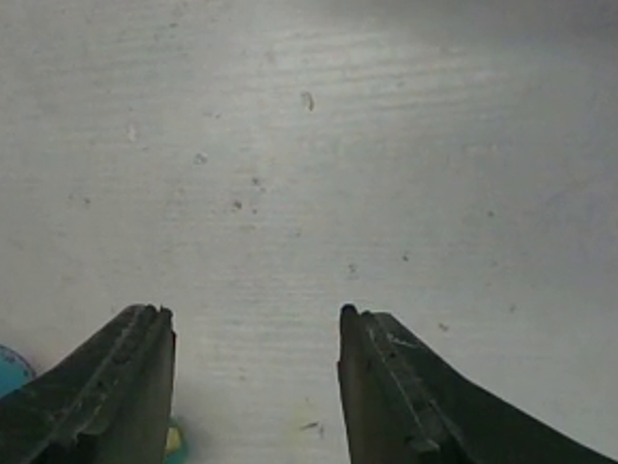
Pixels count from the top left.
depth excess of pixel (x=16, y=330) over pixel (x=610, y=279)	2.1 inches
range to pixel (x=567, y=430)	10.7 inches
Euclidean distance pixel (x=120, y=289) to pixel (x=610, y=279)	5.9 inches
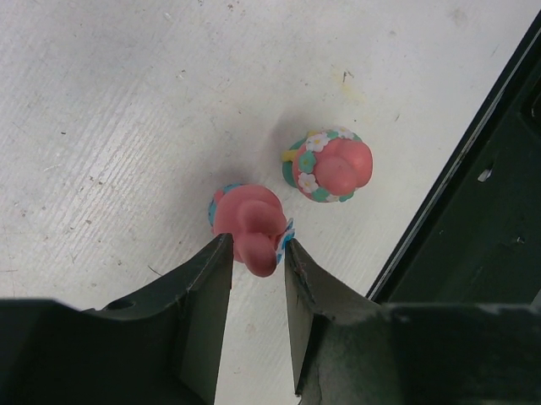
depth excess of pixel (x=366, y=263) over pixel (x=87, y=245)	1.9 inches
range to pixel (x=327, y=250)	9.4 inches
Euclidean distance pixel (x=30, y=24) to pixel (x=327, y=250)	8.8 inches
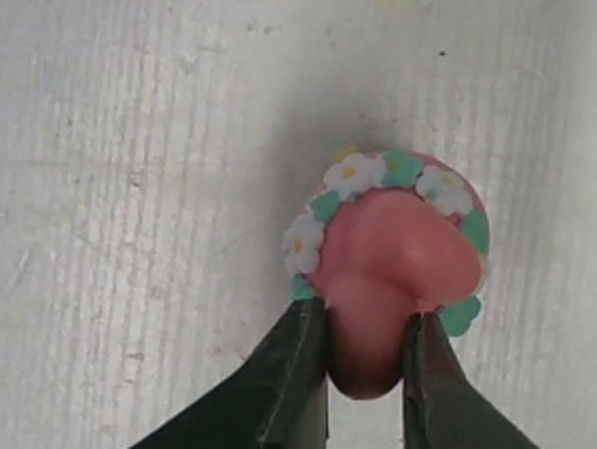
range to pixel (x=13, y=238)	8.2 inches
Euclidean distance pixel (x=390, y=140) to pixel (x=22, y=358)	4.2 inches
